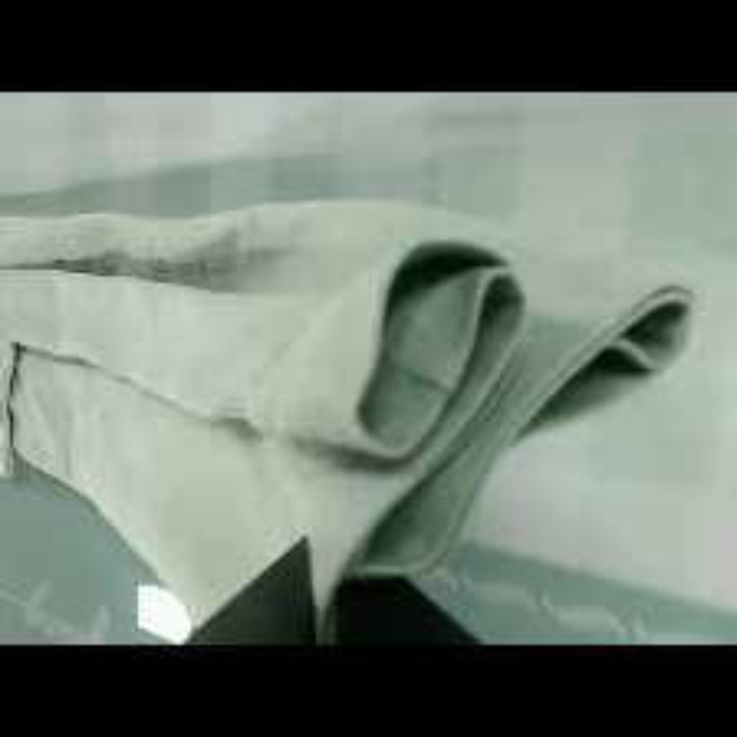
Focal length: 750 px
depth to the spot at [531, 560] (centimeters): 29.8
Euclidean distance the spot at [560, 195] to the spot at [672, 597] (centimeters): 14.7
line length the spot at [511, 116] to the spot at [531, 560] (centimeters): 16.8
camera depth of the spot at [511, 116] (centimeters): 26.8
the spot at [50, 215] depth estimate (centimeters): 44.7
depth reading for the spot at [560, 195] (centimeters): 26.4
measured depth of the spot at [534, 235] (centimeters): 27.2
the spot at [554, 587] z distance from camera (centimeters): 29.5
